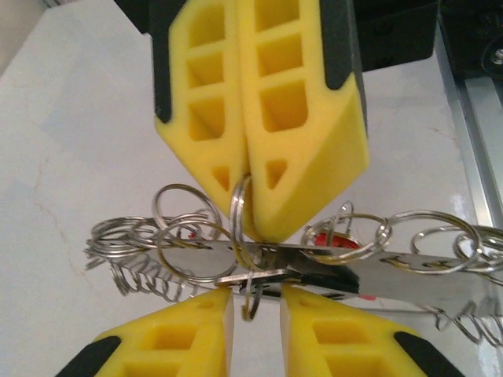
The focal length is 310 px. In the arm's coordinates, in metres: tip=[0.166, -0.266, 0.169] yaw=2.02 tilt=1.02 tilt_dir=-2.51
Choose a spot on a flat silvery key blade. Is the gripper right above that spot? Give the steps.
Flat silvery key blade: at (263, 275)
Spot straight below the gripper: (319, 344)
Offset right in the picture ~ 0.003 m
Offset up in the picture ~ 0.006 m
Picture right, in the arm's axes = (cos(yaw), sin(yaw)) = (cos(2.02), sin(2.02)) = (-0.434, 0.901)
Picture up, in the arm's axes = (-sin(yaw), cos(yaw)) = (-0.901, -0.434)
Move = offset right * picture right + offset up * picture up = 0.003 * (-0.434, 0.901) + 0.006 * (-0.901, -0.434) = (-0.007, 0.000) m
New position = tip + move = (0.166, -0.266) + (-0.007, 0.000) = (0.159, -0.266) m
Distance to move = sqrt((-0.007)**2 + 0.000**2) = 0.007 m
Lined up (within 0.02 m)? 0.007 < 0.02, so yes
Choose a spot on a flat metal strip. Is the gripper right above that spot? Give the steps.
Flat metal strip: at (416, 275)
Spot straight below the gripper: (319, 344)
Offset right in the picture ~ 0.048 m
Offset up in the picture ~ 0.007 m
Picture right, in the arm's axes = (cos(yaw), sin(yaw)) = (cos(2.02), sin(2.02)) = (-0.434, 0.901)
Picture up, in the arm's axes = (-sin(yaw), cos(yaw)) = (-0.901, -0.434)
Move = offset right * picture right + offset up * picture up = 0.048 * (-0.434, 0.901) + 0.007 * (-0.901, -0.434) = (-0.027, 0.040) m
New position = tip + move = (0.166, -0.266) + (-0.027, 0.040) = (0.139, -0.226) m
Distance to move = sqrt((-0.027)**2 + 0.040**2) = 0.048 m
Lined up (within 0.02 m)? 0.048 >= 0.02, so no
